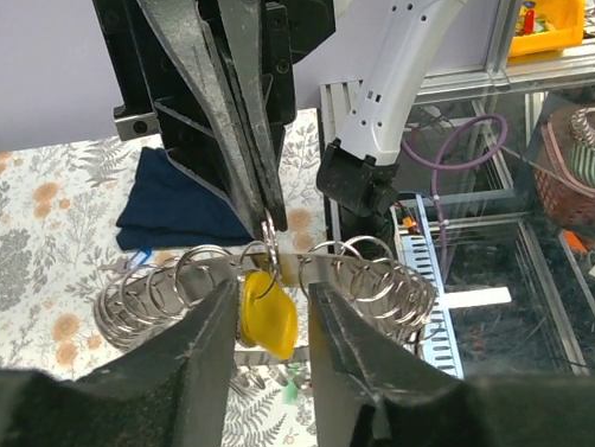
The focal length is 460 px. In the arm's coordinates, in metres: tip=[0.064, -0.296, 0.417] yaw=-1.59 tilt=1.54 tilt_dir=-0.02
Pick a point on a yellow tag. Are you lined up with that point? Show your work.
Yellow tag: at (269, 315)
Where the gripper would land if lowered straight down: (269, 290)
Offset right in the picture ≈ 0.000 m
Offset up in the picture ≈ -0.008 m
Picture right, in the arm's axes = (cos(yaw), sin(yaw)) = (cos(-1.59), sin(-1.59)) = (-0.019, -1.000)
Picture up, in the arm's axes = (-sin(yaw), cos(yaw)) = (1.000, -0.019)
Move = offset right × picture right + offset up × picture up = 0.000 × (-0.019, -1.000) + (-0.008) × (1.000, -0.019) = (-0.008, 0.000) m
Goal = tip + move = (0.064, -0.296) + (-0.008, 0.000) = (0.056, -0.296) m
Distance to move = √((-0.008)² + 0.000²) = 0.008 m
Lined up (within 0.02 m)? 0.008 < 0.02, so yes
